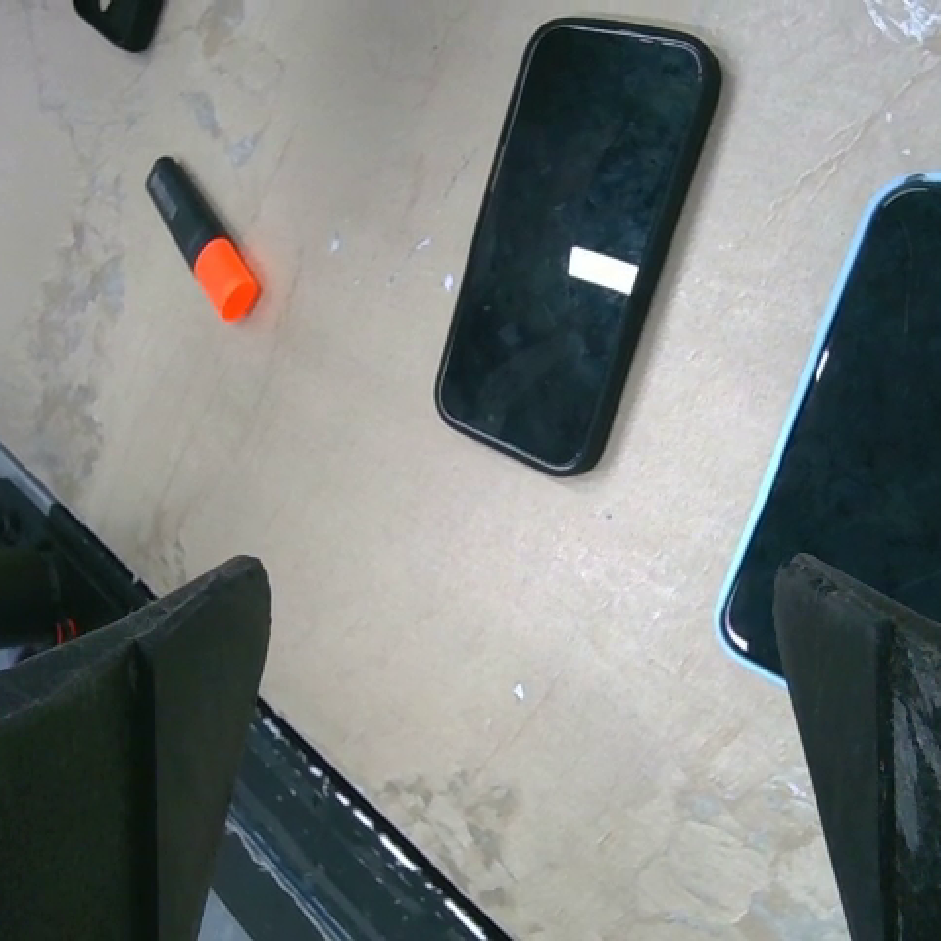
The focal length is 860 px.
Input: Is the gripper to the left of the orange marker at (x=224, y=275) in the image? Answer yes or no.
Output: no
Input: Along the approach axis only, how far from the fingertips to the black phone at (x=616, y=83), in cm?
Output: The black phone at (x=616, y=83): 19.9 cm.
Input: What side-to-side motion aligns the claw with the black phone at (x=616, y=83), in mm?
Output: 30 mm right.
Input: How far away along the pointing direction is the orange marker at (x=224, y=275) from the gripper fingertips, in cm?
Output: Approx. 24.9 cm.
